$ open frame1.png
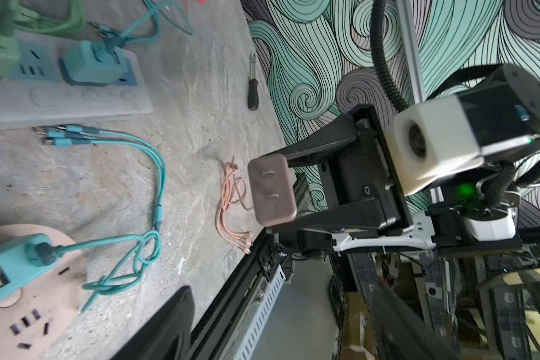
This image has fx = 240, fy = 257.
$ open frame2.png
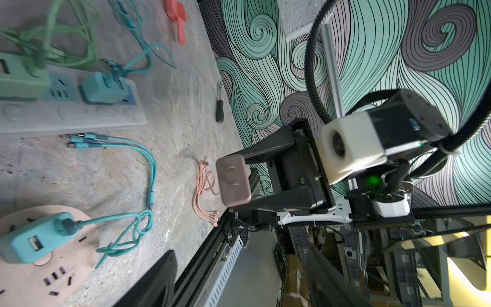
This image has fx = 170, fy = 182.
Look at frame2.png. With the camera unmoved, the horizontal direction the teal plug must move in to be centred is right.
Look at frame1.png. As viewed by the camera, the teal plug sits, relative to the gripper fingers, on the left.
